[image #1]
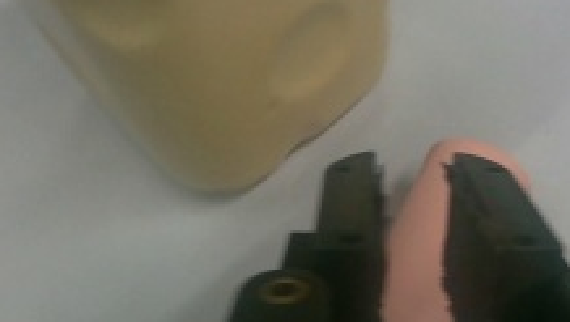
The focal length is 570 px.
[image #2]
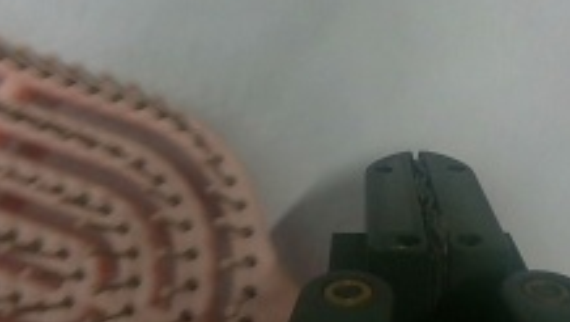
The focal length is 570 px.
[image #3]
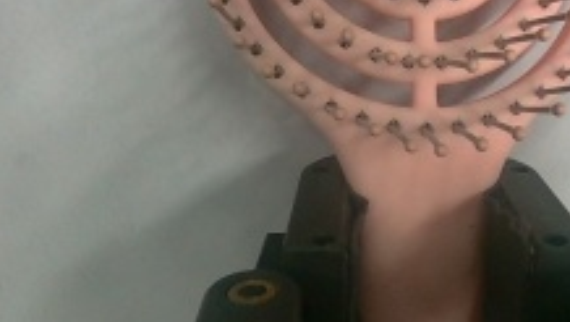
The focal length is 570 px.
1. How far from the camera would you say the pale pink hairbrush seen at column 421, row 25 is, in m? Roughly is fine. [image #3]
0.08 m.
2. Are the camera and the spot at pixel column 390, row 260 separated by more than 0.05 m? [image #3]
Yes.
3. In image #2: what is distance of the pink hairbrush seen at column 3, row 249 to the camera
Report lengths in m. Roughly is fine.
0.12 m.
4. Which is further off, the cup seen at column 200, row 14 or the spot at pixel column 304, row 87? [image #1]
The spot at pixel column 304, row 87.
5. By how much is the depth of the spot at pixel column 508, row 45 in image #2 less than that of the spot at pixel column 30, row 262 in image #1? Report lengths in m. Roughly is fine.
0.06 m.
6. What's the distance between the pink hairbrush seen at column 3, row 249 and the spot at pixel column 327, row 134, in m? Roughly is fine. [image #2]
0.07 m.
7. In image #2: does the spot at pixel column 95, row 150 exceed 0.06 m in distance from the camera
Yes.
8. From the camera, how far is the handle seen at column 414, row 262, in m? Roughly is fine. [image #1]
0.12 m.
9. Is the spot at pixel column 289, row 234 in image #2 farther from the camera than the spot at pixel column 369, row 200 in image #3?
Yes.
